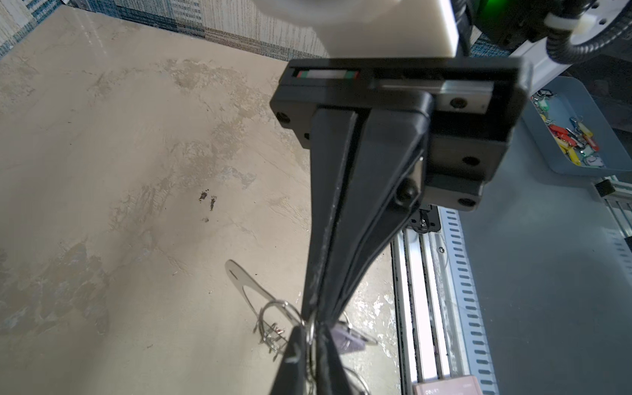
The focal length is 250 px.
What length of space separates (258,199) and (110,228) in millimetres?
201

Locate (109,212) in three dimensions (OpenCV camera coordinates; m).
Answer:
(-0.287, 0.019, 0.351)

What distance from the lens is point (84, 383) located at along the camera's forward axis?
27.2cm

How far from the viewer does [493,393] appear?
1.149 feet

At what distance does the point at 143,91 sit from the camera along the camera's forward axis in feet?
1.48

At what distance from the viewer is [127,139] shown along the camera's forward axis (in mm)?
405

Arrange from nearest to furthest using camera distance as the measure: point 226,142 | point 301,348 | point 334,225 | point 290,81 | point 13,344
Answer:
point 301,348
point 334,225
point 290,81
point 13,344
point 226,142

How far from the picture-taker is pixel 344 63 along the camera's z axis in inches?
4.41

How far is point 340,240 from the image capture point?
0.10 m

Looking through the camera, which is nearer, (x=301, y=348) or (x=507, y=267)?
(x=301, y=348)

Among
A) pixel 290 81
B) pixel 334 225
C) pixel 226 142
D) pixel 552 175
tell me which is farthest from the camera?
pixel 552 175

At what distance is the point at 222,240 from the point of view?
1.200ft

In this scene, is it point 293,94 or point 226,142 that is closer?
point 293,94

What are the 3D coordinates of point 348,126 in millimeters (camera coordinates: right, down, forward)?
(13, -27, 103)

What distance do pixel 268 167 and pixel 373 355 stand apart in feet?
1.00

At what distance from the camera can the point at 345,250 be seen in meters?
0.10

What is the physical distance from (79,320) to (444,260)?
0.50m

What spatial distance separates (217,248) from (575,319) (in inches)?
22.64

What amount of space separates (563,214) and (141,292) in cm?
74.9

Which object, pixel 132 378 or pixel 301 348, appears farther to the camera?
pixel 132 378

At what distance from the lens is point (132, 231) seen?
347mm

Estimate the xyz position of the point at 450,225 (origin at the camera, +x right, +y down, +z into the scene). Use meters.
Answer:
(0.237, 0.045, 0.457)

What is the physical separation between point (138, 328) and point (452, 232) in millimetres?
480
